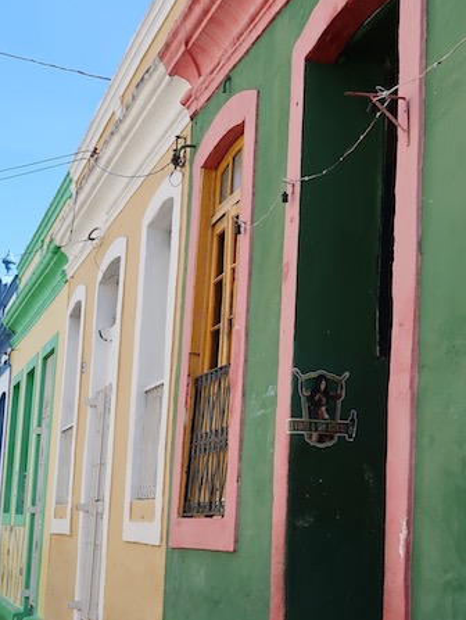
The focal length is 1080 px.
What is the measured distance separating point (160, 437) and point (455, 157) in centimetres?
438

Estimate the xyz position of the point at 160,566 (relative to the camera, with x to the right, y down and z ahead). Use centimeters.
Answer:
(-48, 168, 701)

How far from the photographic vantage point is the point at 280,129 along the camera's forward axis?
576cm

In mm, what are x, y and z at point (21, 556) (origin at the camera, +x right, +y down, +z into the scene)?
(-2747, 3215, 14004)

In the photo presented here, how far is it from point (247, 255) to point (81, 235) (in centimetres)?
601

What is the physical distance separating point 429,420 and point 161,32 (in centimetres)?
600

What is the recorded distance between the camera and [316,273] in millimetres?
5240

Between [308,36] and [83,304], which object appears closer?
[308,36]

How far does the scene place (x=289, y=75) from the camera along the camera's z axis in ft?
18.9

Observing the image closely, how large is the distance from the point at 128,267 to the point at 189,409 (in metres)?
2.71

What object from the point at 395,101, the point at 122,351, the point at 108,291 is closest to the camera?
the point at 395,101

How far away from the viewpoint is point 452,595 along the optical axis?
11.2 ft

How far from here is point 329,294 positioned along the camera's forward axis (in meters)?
5.24

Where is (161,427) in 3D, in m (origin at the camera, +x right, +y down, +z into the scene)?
(-0.49, 0.82, 7.49)

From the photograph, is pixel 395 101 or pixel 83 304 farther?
pixel 83 304

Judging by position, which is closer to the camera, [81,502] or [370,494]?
[370,494]

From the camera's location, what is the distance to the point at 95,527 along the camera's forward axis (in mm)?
9477

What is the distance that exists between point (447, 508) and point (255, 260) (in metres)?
2.56

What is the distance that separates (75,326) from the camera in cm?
1220

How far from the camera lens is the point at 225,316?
21.7 feet

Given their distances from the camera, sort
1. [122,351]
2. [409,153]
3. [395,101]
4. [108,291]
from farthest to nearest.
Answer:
[108,291], [122,351], [395,101], [409,153]

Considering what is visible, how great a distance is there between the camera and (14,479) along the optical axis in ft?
50.8

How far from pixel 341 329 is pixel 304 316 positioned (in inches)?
7.9
